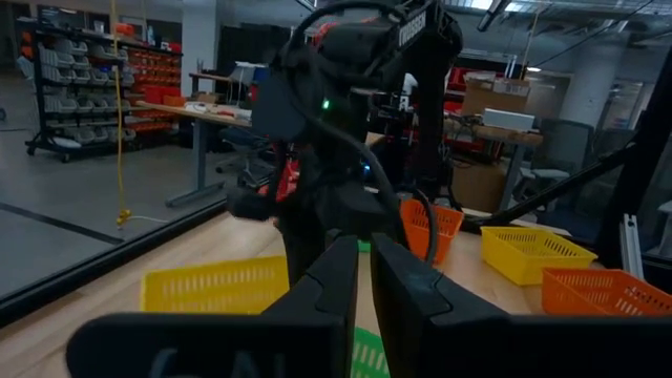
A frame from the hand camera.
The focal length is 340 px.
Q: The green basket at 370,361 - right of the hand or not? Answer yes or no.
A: yes
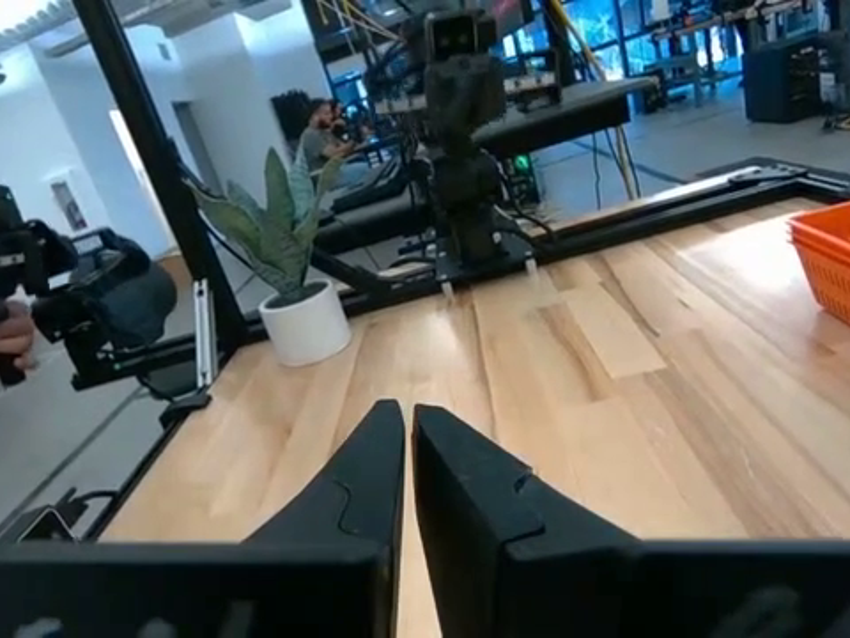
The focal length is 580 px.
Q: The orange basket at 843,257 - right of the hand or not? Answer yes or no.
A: yes
